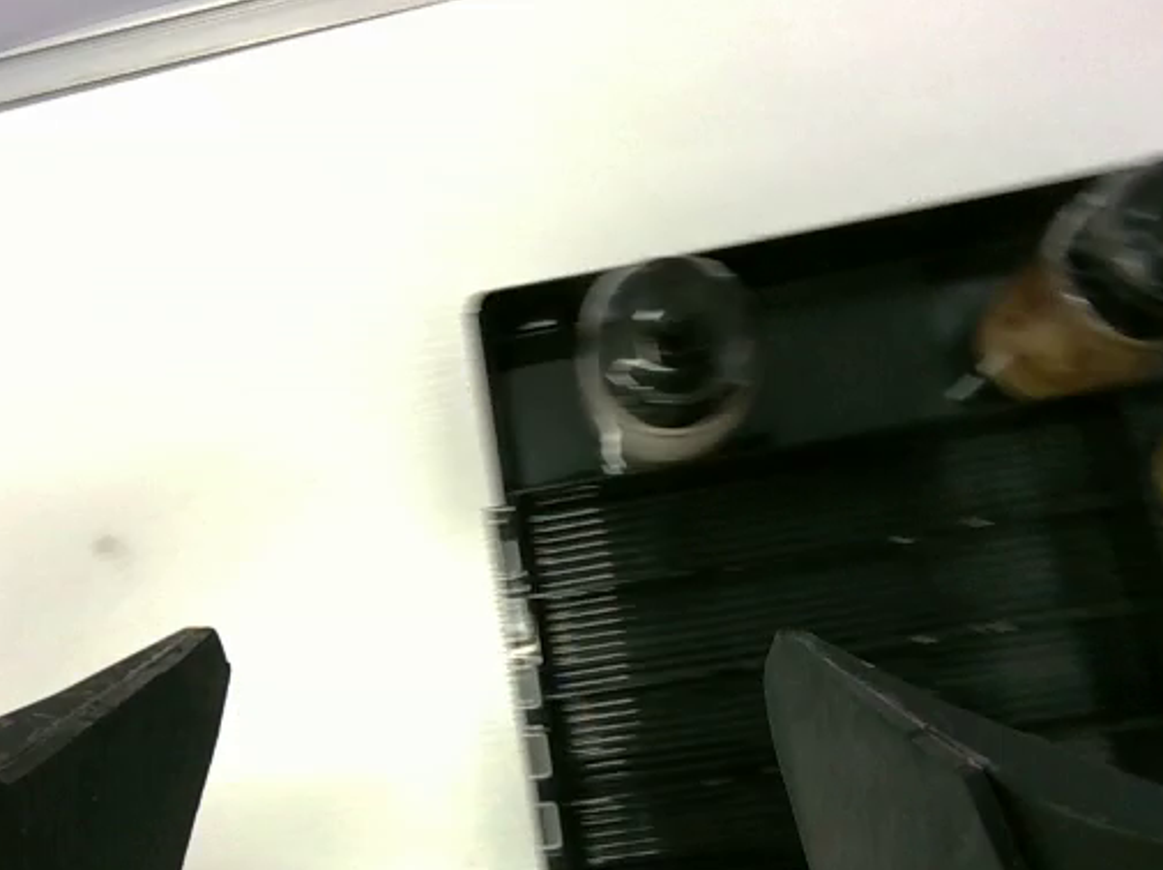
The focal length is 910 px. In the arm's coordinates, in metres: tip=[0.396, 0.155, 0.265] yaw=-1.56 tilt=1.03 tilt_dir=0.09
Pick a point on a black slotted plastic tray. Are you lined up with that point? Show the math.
Black slotted plastic tray: pixel (982, 546)
Going straight down, the gripper lands at: (585, 666)
Offset right in the picture ≈ 0.170 m
Offset up in the picture ≈ 0.048 m
Picture right, in the arm's axes = (cos(yaw), sin(yaw)) = (cos(-1.56), sin(-1.56)) = (0.011, -1.000)
Picture up, in the arm's axes = (-sin(yaw), cos(yaw)) = (1.000, 0.011)
Move = offset right * picture right + offset up * picture up = 0.170 * (0.011, -1.000) + 0.048 * (1.000, 0.011) = (0.050, -0.169) m
Goal = tip + move = (0.396, 0.155) + (0.050, -0.169) = (0.446, -0.014) m
Distance to move = sqrt(0.050^2 + (-0.169)^2) = 0.176 m
Lined up (within 0.02 m)? 0.176 >= 0.02, so no
